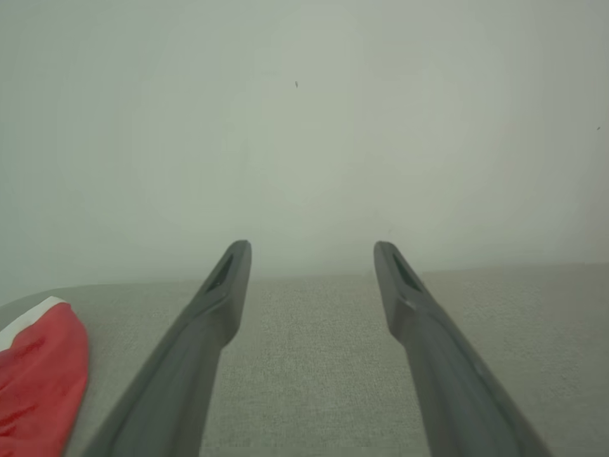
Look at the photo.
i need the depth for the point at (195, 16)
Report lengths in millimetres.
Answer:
417
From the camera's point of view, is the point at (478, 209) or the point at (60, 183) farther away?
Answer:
point at (478, 209)
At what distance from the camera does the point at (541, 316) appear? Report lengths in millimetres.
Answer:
344
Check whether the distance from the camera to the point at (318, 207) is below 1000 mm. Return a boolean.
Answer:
true
